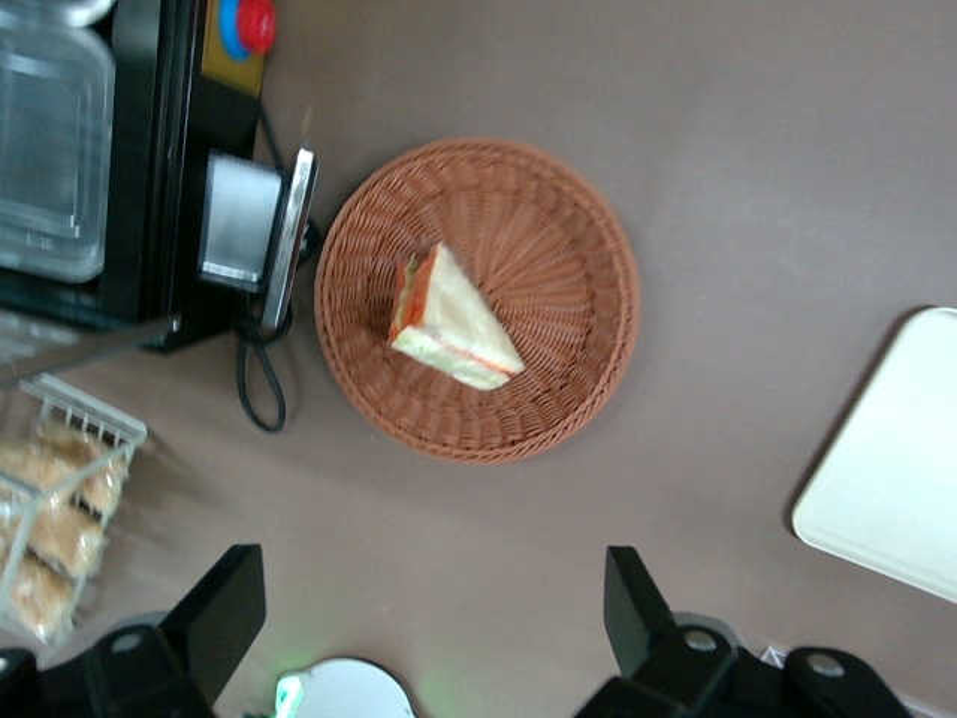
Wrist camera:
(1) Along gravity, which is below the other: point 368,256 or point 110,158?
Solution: Point 368,256
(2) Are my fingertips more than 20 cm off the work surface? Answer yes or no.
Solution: Yes
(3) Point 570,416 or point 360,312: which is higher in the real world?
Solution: Point 570,416
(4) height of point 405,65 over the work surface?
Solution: 0.0 cm
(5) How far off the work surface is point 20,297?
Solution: 12.1 cm
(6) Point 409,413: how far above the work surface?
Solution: 3.2 cm
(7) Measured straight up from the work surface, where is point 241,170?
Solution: 6.2 cm
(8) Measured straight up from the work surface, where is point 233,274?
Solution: 5.5 cm
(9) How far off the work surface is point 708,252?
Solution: 0.0 cm
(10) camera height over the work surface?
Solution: 56.8 cm
